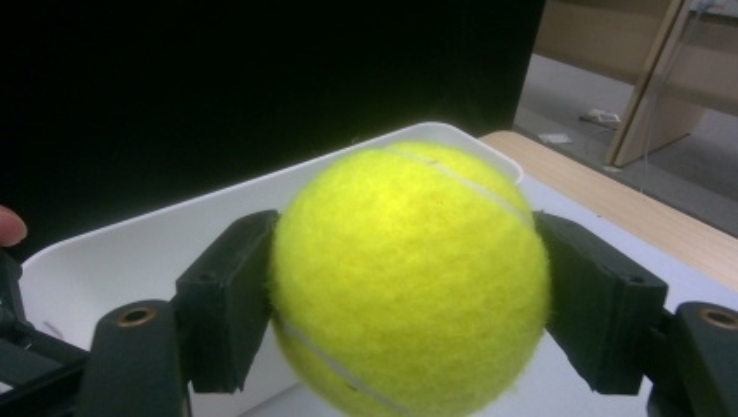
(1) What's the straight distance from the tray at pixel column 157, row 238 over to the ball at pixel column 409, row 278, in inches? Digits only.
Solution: 8.2
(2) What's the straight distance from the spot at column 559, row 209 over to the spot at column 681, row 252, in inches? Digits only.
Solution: 4.3
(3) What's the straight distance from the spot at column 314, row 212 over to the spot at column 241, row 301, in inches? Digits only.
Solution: 0.9
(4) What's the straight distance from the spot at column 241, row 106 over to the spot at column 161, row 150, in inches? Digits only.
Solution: 9.6
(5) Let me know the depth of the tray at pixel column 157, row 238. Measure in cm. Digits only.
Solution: 22.6
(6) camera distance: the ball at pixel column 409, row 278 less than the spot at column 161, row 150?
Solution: Yes.
